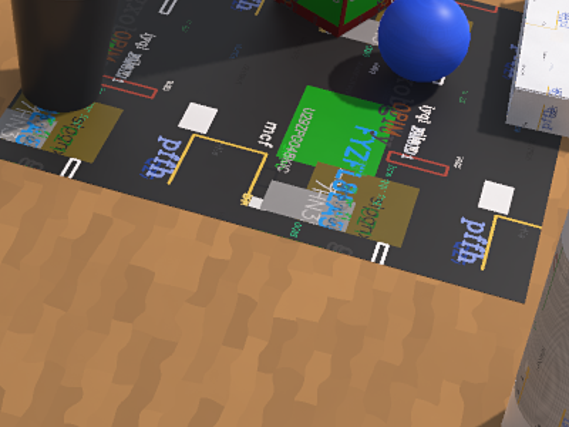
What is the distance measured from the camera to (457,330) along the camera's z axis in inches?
39.35

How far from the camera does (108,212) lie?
104.0cm

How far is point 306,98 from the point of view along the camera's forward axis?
115.4 centimetres

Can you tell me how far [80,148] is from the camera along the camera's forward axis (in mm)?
1084

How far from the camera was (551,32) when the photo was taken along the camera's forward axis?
3.924 feet

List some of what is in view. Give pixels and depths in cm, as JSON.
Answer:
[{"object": "cup", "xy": [63, 26], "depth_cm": 105.0}]

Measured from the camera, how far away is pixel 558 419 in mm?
874

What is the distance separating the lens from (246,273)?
39.92 inches

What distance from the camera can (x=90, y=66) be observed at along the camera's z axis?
3.566ft
